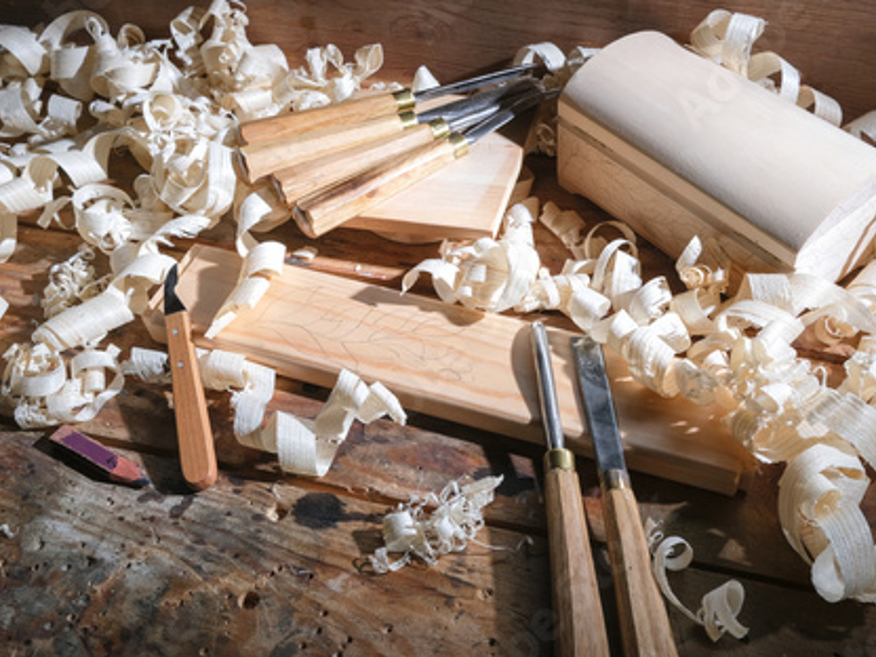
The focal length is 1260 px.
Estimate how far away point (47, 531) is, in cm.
77.8
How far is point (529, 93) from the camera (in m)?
0.996
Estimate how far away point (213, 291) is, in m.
0.885
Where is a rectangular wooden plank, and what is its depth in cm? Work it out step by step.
Location: (449, 365)
Edges: (180, 281), (748, 458)
Span in pixels = sqrt((748 - 180)^2 + (458 - 281)^2) = 595 px
Physical span: about 40.2 cm
Depth = focal length * physical span / span in pixels = 1260 * 40.2 / 595 = 85.1 cm
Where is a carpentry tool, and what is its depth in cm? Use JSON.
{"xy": [567, 546], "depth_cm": 73.5}
